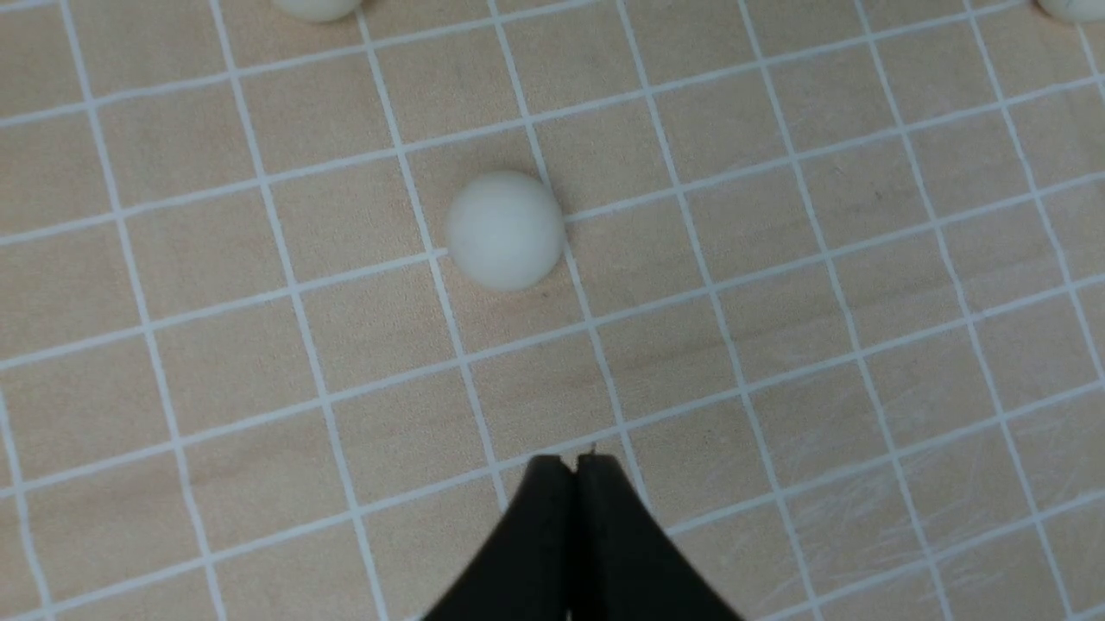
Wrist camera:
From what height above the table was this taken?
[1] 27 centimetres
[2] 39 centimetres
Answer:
[1]
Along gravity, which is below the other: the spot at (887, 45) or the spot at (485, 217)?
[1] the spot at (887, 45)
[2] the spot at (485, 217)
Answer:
[1]
